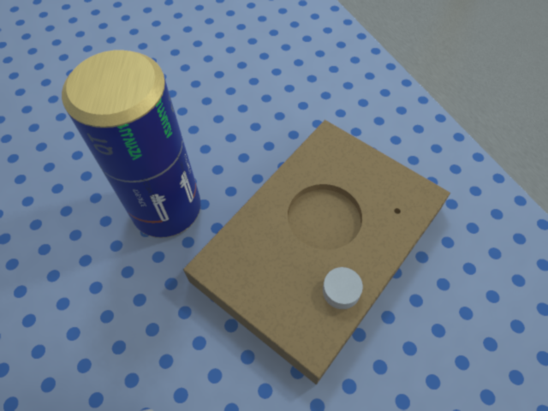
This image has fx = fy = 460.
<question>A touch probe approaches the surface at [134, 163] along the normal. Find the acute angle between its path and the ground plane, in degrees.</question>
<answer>0°</answer>
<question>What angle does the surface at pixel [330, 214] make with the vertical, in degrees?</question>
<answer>90°</answer>
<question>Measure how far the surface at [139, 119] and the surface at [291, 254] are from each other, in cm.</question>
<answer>13 cm</answer>
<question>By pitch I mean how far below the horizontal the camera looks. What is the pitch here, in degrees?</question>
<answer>60°</answer>
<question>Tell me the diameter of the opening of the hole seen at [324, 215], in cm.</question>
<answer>5 cm</answer>
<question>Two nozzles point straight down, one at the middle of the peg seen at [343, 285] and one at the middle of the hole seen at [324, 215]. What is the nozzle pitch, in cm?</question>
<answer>6 cm</answer>
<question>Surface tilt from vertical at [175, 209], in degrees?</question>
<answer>0°</answer>
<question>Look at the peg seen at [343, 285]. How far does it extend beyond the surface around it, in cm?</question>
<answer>1 cm</answer>
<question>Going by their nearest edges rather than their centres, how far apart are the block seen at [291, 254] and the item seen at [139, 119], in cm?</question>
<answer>3 cm</answer>
